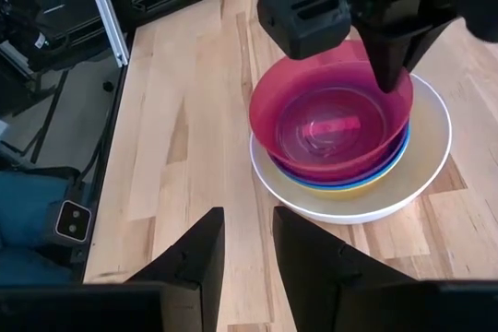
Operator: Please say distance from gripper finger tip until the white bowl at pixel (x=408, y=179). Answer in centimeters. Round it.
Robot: Roughly 17cm.
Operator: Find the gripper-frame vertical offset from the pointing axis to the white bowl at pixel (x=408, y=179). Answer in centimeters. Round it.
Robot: Down: 3cm.
